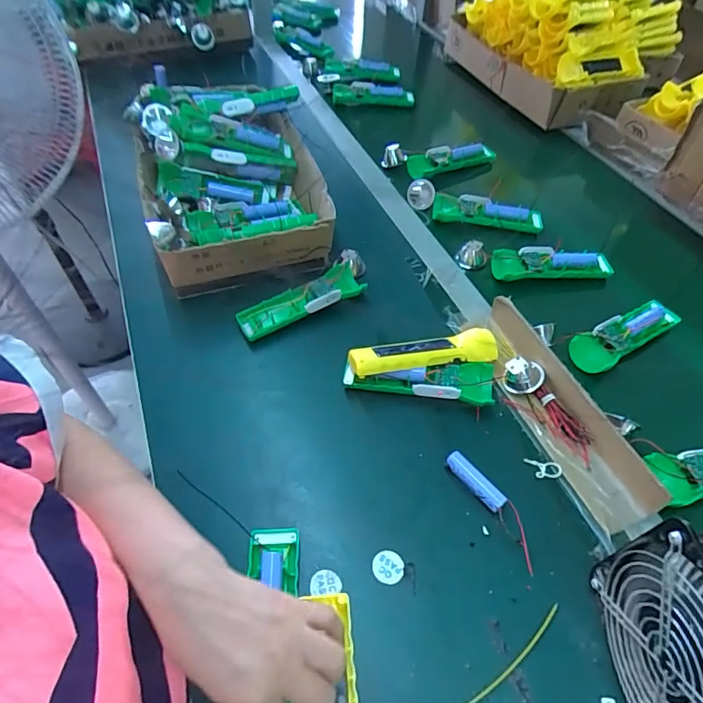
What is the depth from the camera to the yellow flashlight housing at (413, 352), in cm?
53.5
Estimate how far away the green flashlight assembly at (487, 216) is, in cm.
73.0
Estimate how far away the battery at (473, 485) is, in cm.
46.5
